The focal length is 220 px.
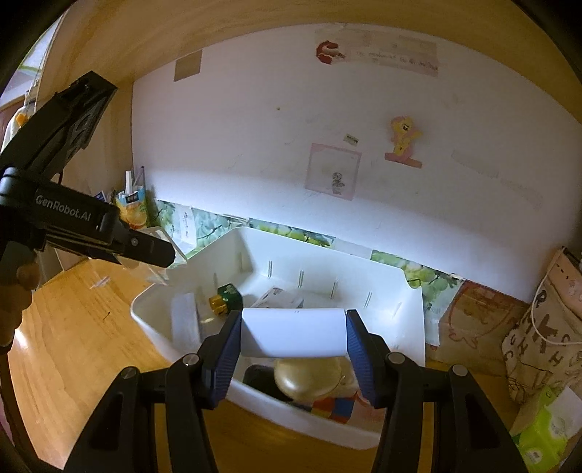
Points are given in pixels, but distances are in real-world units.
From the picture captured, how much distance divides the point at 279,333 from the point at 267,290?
272mm

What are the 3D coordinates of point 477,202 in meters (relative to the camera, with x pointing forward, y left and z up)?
(0.219, -0.243, 0.073)

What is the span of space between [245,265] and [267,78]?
1.062 feet

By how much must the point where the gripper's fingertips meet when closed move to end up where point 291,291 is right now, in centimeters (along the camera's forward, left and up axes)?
(24.5, 0.7, -2.1)

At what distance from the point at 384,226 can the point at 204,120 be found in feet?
1.164

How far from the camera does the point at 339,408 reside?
0.533 feet

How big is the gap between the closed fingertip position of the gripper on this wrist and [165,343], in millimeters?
140

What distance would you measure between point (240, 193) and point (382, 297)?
0.291 m

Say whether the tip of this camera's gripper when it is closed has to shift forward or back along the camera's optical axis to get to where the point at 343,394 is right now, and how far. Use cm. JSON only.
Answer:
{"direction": "forward", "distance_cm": 4.0}

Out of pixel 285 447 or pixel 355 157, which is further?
pixel 355 157

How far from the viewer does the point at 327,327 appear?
107 millimetres

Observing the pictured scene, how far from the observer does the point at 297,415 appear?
0.139 metres

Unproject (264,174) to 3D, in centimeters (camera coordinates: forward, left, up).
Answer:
(33.6, 4.7, 13.0)

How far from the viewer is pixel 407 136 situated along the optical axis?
0.221 m

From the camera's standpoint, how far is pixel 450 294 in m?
0.286

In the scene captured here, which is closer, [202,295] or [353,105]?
[353,105]

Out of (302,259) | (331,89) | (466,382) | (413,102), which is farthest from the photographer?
(302,259)

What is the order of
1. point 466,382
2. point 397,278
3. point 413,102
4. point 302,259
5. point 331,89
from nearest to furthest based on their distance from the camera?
point 466,382 < point 413,102 < point 331,89 < point 397,278 < point 302,259

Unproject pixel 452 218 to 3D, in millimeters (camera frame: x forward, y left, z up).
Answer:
(245, -213, 52)

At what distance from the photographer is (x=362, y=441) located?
0.445 feet

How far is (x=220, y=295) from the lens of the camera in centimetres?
30.6

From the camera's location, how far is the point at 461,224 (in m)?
0.242

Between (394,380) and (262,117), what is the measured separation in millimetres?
351

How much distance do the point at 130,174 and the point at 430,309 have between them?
68.3 cm

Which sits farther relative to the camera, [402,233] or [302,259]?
[302,259]

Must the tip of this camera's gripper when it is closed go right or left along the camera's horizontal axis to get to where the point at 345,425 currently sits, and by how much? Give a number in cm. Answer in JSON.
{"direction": "right", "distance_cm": 3.5}

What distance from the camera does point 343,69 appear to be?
0.699 ft
